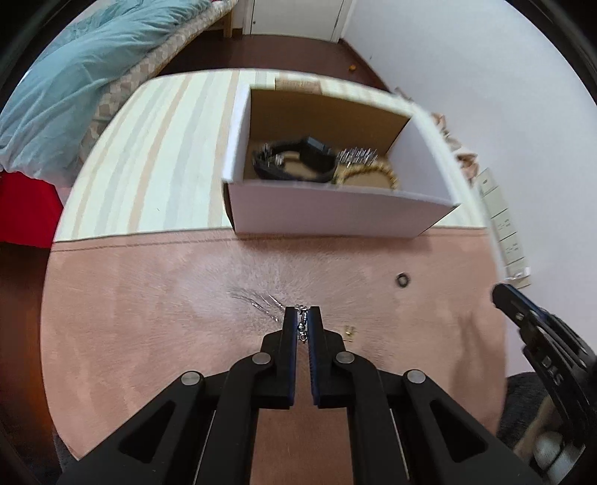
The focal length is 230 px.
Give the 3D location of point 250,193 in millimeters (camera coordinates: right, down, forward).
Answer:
(-30, -36, 133)

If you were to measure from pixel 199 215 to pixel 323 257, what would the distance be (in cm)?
11.4

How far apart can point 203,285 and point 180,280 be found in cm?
2.1

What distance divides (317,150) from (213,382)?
0.199m

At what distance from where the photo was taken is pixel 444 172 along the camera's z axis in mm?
167

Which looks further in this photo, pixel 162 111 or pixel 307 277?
pixel 162 111

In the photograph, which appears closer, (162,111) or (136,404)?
(136,404)

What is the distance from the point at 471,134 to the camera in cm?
62.3

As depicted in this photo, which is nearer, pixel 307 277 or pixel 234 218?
pixel 234 218

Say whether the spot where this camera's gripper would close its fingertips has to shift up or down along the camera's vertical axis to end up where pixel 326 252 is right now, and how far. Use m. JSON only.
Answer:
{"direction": "up", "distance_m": 0.035}

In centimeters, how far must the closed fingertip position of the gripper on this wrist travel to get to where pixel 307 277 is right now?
5.7

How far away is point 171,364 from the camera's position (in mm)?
139

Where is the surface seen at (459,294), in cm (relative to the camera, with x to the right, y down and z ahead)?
(17.9, 4.6, 20.8)

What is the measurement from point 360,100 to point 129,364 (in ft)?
1.036

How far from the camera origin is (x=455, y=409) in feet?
0.138

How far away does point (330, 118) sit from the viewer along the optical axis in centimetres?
20.4

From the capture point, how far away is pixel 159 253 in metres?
0.168

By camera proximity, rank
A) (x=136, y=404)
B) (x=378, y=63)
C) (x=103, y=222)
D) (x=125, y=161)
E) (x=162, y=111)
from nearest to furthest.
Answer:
1. (x=136, y=404)
2. (x=103, y=222)
3. (x=125, y=161)
4. (x=162, y=111)
5. (x=378, y=63)

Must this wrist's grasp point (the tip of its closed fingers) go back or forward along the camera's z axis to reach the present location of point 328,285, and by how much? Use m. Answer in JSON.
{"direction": "forward", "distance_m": 0.055}

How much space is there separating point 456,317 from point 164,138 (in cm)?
38.5

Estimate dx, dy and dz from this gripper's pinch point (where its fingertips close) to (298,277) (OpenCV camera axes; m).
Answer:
(-0.001, -0.015, 0.053)

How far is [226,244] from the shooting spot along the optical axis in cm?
18.2

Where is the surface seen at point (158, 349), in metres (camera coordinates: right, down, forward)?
(-0.109, 0.074, 0.141)

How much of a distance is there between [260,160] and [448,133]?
3.155 feet

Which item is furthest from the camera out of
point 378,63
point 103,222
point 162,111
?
point 378,63

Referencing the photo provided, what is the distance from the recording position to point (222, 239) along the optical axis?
18.3 centimetres

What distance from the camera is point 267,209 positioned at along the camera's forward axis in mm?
153
